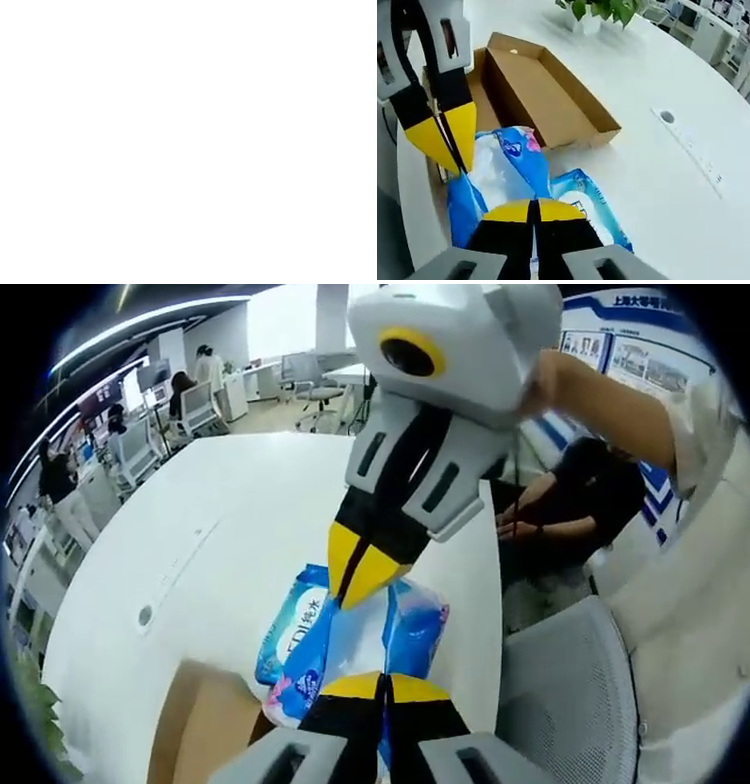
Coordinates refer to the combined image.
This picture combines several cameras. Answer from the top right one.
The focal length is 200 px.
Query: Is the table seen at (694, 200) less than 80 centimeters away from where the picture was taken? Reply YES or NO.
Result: YES
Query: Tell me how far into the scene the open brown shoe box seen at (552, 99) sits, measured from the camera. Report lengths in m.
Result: Somewhere near 0.370 meters.
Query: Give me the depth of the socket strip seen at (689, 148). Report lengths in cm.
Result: Maybe 40.3 centimeters.
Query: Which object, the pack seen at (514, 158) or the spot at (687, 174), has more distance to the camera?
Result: That would be the spot at (687, 174).
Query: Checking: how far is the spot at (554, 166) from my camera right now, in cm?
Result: 34.1 centimeters or so.
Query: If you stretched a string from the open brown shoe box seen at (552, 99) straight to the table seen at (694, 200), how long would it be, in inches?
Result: My estimate is 14.2 inches.
